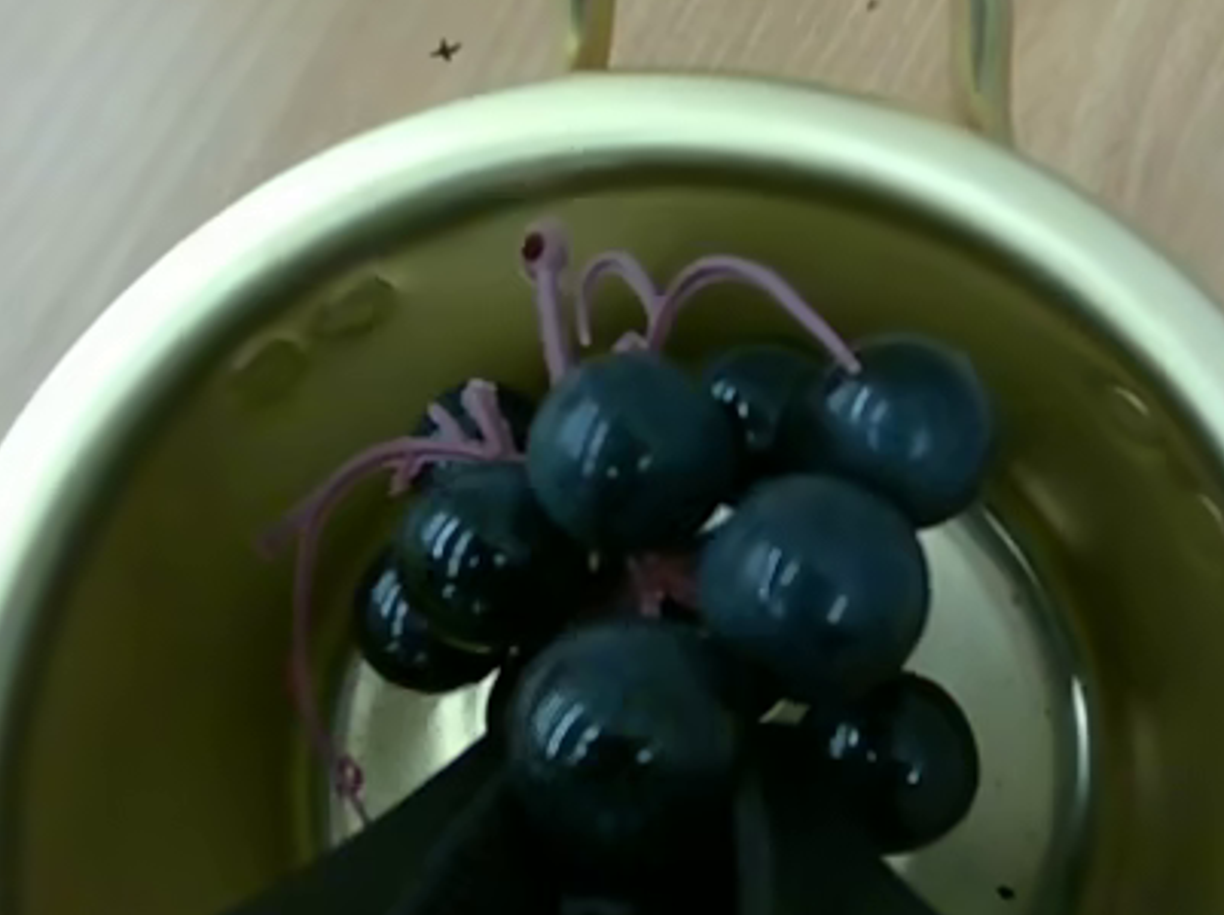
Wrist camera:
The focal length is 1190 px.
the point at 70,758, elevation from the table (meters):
0.057
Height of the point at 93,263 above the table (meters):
0.000
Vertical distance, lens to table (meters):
0.198
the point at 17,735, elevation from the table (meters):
0.066
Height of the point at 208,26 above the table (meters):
0.000
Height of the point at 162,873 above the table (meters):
0.041
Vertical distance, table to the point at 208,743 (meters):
0.034
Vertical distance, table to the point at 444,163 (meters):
0.071
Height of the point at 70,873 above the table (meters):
0.056
